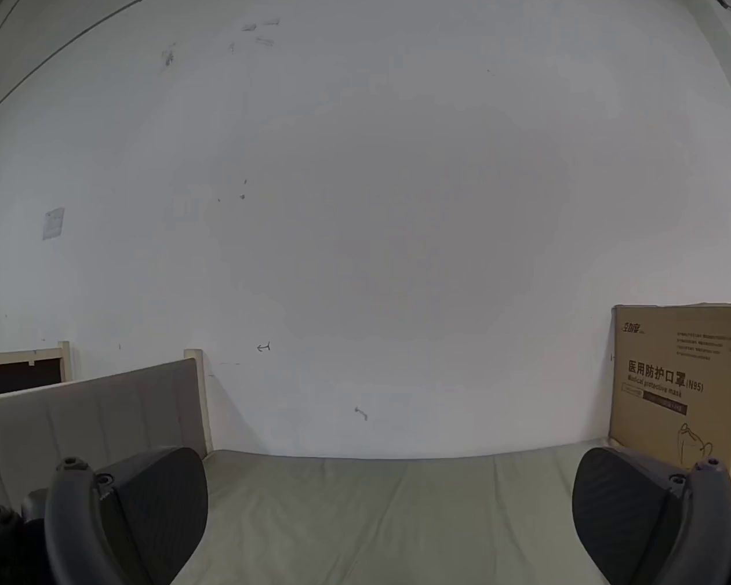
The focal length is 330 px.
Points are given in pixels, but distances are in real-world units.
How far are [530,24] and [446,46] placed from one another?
1.508 feet

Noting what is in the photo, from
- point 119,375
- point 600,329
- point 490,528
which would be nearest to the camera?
point 490,528

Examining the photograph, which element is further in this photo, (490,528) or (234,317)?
(234,317)

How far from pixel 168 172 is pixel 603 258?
174.3 cm

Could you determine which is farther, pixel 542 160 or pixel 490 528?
pixel 542 160

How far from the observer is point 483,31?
107.1 cm

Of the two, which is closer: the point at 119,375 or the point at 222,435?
the point at 119,375

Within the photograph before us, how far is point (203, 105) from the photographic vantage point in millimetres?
1185

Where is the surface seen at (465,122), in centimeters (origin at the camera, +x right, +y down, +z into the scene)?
(35.7, -62.7, 106.6)

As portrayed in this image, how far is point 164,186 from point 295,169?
592 millimetres

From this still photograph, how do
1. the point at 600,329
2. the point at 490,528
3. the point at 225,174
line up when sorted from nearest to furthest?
the point at 490,528
the point at 600,329
the point at 225,174

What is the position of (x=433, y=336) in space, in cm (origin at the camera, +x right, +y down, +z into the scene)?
(22.1, 14.3, 104.5)

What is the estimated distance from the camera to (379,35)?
112.5cm

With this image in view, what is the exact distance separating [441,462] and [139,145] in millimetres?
1802

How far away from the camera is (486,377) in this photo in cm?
101.8

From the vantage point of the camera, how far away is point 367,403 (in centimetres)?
105.6

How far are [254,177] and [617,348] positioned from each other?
4.847 ft

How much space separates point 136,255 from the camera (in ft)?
3.859

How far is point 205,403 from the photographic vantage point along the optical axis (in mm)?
1108

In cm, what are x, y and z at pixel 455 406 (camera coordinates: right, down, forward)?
(29.4, 37.8, 102.3)

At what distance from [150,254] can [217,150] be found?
0.499 m

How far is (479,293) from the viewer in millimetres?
1035

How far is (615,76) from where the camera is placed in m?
0.976
